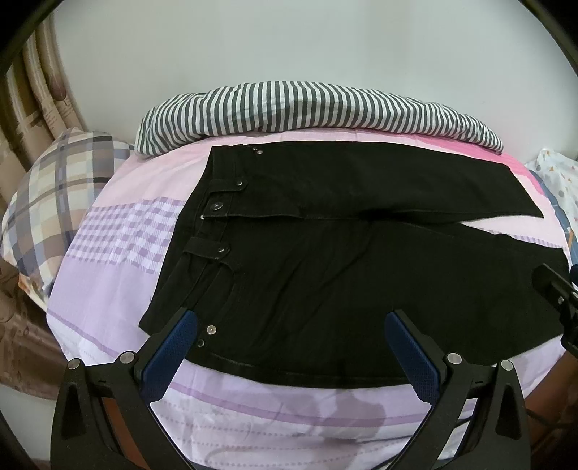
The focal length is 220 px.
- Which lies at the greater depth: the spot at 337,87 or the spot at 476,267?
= spot at 337,87
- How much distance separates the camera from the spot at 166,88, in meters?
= 0.468
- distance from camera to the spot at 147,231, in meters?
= 0.296
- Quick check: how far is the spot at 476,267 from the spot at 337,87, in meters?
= 0.448
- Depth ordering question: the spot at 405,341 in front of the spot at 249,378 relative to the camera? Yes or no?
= Yes.
